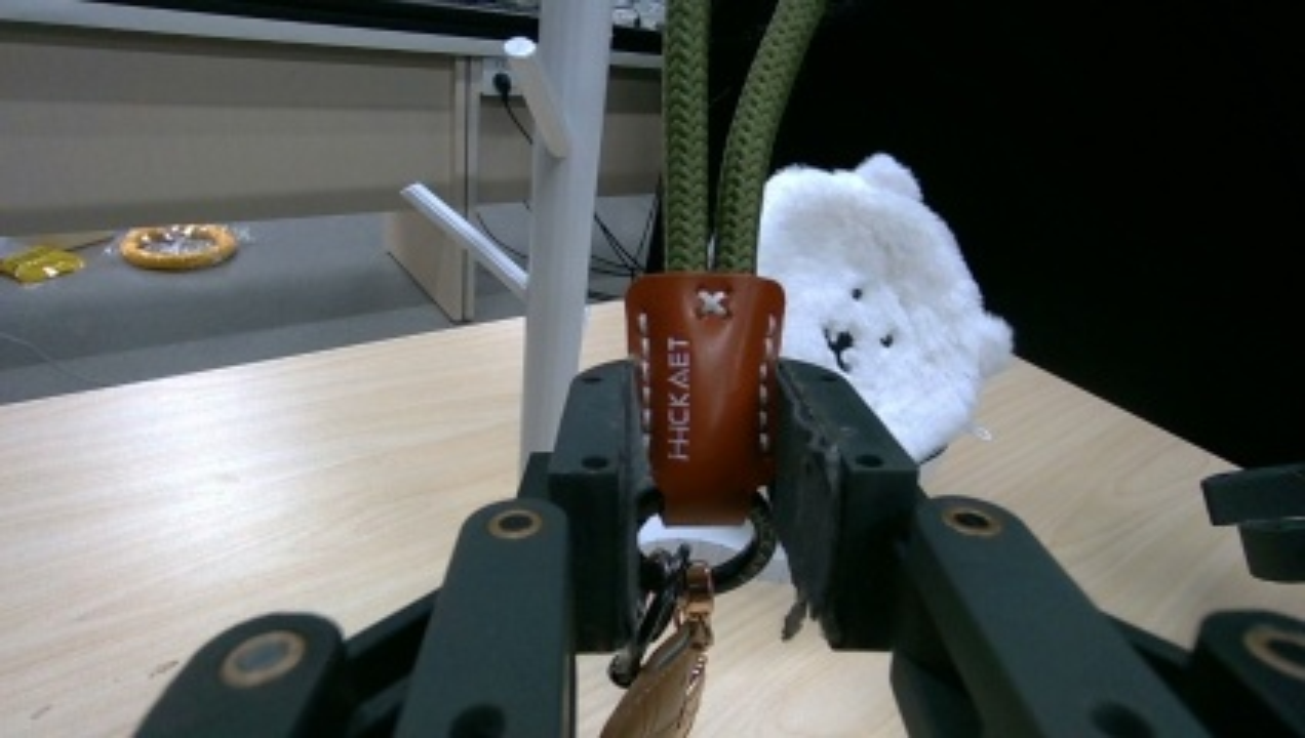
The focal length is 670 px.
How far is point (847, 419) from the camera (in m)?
0.086
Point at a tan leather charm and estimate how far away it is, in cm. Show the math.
Position in the image: (703, 318)
Endpoints: (704, 275), (704, 524)
Apparent size = 524 - 275 = 249 px
True size ≈ 3.8 cm
Depth = focal length * true size / apparent size = 670 * 3.8 / 249 = 10.2 cm
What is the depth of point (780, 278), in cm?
28.2
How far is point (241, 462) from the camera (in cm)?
32.6
